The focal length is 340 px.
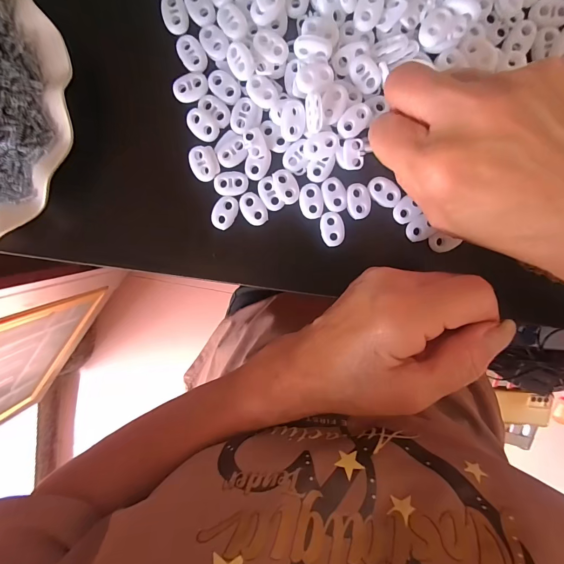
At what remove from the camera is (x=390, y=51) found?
0.196 metres

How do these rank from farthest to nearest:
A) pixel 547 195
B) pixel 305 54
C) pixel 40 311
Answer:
pixel 40 311 → pixel 305 54 → pixel 547 195

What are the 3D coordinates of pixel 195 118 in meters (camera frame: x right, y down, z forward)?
(-0.056, -0.105, 0.216)

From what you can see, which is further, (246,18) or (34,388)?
(34,388)

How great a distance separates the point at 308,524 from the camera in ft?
0.532

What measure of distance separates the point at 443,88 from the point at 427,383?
0.134 metres

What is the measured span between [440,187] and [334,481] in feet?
0.508

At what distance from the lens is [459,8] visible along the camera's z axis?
0.192 m

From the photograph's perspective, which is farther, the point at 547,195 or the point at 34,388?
the point at 34,388

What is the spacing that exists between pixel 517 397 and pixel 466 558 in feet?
2.257

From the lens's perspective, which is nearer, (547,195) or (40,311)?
(547,195)

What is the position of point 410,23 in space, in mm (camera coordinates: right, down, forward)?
(76, -154, 200)

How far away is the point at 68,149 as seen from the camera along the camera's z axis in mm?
208

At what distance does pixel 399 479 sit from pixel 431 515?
21 millimetres

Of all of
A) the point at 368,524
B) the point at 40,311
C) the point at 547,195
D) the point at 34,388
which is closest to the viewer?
the point at 547,195

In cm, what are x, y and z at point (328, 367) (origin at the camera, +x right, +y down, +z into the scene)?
(2.5, 4.6, 18.1)

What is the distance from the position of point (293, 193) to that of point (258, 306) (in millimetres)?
210

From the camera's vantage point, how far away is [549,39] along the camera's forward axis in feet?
0.652

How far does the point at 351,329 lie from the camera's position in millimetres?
173

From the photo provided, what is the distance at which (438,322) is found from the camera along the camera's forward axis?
0.506 feet

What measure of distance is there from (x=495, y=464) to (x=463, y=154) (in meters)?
0.184

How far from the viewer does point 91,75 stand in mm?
244

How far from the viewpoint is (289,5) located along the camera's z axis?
0.674 feet
